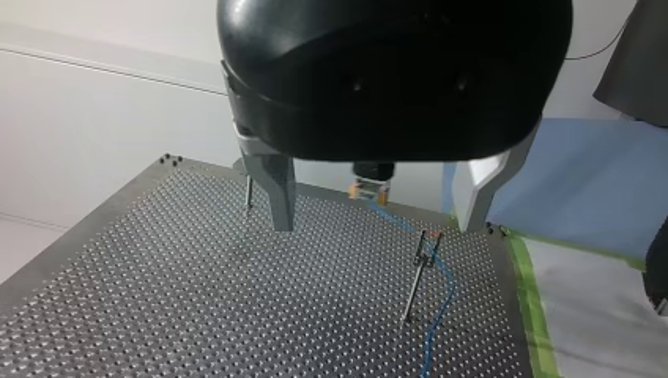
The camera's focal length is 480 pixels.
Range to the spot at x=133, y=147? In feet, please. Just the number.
5.5
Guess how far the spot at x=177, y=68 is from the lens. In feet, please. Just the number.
5.4
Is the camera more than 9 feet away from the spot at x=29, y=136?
nope
